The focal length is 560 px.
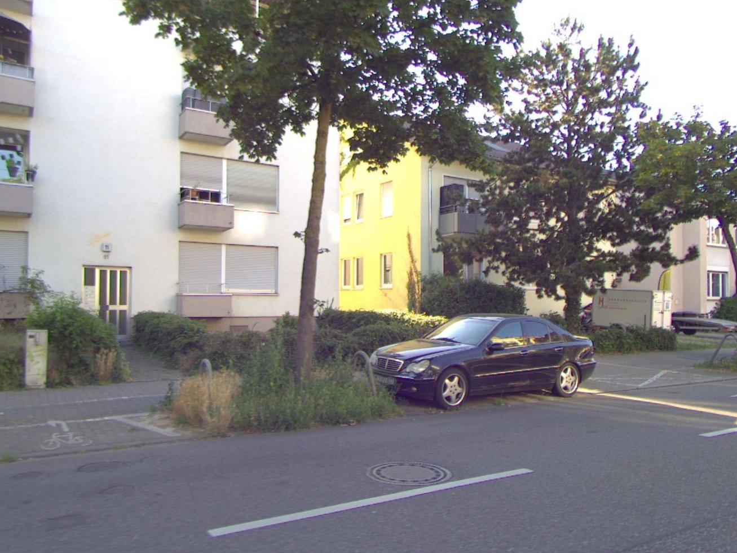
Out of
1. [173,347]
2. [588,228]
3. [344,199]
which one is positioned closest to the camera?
[173,347]

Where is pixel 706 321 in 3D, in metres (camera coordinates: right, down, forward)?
(16.04, 2.09, 27.66)

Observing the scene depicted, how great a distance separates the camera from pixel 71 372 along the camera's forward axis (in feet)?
31.1

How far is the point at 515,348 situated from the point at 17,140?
1579 centimetres

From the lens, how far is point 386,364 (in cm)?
883

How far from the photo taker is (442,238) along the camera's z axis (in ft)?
68.2

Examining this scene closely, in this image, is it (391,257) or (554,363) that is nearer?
(554,363)

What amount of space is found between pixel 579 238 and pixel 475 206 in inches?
146

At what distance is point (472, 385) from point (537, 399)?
126cm

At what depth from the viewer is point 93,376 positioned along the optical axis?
31.4 feet

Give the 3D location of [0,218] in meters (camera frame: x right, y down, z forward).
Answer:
(-10.34, -1.58, 14.93)

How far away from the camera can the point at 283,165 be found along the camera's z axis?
65.6ft

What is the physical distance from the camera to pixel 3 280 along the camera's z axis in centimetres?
1501

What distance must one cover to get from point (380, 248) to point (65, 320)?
56.8 feet

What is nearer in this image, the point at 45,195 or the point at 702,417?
the point at 702,417

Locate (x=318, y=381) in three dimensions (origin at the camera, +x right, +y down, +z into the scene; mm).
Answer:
(-713, 1455, 7933)

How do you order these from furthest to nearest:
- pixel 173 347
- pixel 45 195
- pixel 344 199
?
pixel 344 199 → pixel 45 195 → pixel 173 347

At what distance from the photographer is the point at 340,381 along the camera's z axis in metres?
8.15

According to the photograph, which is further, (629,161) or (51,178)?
(629,161)

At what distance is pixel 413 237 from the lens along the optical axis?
2369 centimetres

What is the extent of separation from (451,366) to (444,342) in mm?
494

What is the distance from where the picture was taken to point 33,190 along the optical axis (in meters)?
15.4

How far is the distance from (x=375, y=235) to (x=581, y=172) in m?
9.30
